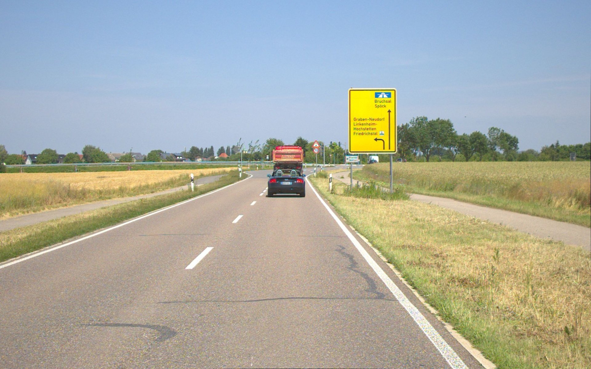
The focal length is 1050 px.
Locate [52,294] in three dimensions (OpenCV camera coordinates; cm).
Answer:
(-285, 133, 1245)

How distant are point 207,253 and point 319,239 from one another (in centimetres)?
388

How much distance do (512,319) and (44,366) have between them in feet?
15.1

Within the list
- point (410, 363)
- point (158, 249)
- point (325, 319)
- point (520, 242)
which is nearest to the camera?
point (410, 363)

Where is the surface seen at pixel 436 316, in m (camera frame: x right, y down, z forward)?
(1.45, 1.36, 10.65)

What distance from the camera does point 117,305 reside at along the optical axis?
37.7 ft

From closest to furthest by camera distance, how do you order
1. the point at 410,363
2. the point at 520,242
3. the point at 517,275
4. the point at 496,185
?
the point at 410,363 < the point at 517,275 < the point at 520,242 < the point at 496,185

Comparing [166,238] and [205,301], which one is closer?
[205,301]

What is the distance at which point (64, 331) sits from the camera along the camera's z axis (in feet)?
32.1

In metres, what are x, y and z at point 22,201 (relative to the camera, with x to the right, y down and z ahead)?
(-11.48, 0.88, 44.63)

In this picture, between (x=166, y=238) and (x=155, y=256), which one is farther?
(x=166, y=238)

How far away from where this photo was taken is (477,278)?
14.2 metres

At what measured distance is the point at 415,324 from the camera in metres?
10.1

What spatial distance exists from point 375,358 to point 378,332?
4.00ft

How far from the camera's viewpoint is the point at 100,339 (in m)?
9.22

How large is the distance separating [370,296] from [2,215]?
27235mm

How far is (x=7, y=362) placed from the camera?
8.27m

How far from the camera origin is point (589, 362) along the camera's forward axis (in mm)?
7959

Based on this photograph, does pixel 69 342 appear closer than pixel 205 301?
Yes

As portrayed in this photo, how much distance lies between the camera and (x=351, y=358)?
840 cm

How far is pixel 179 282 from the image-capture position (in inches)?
538

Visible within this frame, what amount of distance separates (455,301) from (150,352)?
423 centimetres

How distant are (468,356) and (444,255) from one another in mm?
9418
